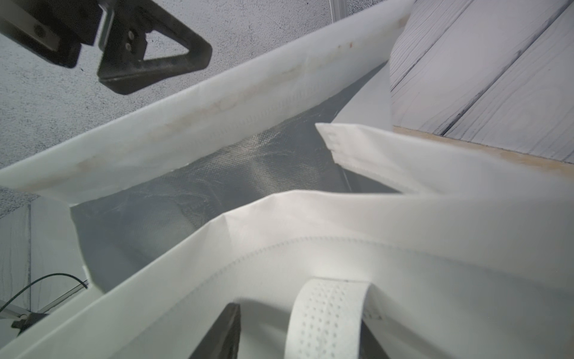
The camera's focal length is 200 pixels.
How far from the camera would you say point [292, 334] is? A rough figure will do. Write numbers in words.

seven centimetres

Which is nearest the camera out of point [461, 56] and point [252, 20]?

point [461, 56]

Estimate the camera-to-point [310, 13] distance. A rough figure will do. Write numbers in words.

fifty-two centimetres

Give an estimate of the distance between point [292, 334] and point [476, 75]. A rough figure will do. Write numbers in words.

fifty-two centimetres

